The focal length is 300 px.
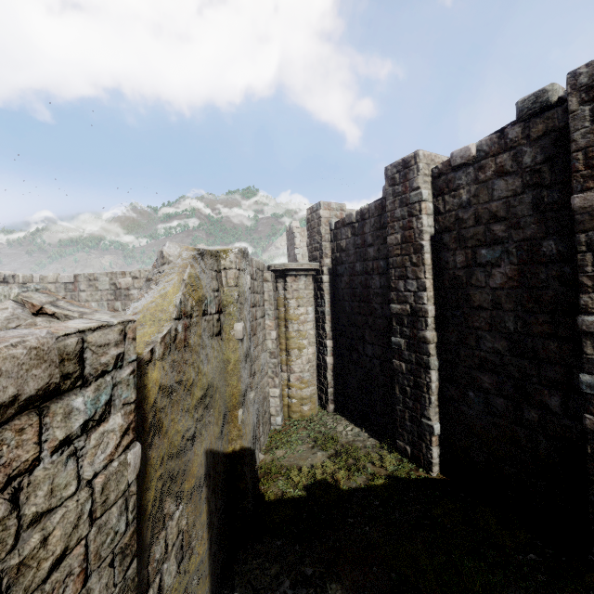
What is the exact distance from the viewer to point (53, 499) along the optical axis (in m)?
1.85

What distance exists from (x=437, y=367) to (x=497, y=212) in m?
3.90

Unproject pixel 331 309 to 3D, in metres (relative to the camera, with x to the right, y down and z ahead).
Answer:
(1.43, 0.51, 12.18)

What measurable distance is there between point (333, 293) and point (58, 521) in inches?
427

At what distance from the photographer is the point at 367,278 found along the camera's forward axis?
10.2 metres

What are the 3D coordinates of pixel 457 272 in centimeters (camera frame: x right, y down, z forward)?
(391, -60, 726)

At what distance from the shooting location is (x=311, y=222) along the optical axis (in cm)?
1282

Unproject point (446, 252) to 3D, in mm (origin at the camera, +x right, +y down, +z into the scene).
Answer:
(3777, -1111, 7484)

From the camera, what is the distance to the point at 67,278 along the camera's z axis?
1199 centimetres

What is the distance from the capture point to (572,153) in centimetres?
493

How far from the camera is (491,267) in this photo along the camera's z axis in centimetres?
654

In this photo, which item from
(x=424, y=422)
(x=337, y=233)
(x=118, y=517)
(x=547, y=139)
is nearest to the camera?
(x=118, y=517)

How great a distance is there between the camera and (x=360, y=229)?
34.4ft

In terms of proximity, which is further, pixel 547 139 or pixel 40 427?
pixel 547 139

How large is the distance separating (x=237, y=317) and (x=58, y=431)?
4320 mm

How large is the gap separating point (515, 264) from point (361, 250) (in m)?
4.99

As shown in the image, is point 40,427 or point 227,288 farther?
point 227,288

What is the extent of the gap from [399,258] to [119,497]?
7843 mm

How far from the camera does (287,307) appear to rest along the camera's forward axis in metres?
11.8

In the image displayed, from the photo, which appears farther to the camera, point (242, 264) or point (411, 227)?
point (411, 227)

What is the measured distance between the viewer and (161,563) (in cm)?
360

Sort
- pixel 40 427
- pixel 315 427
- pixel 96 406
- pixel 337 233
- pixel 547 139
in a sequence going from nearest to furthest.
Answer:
pixel 40 427
pixel 96 406
pixel 547 139
pixel 315 427
pixel 337 233

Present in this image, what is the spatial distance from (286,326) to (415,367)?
5.33 meters
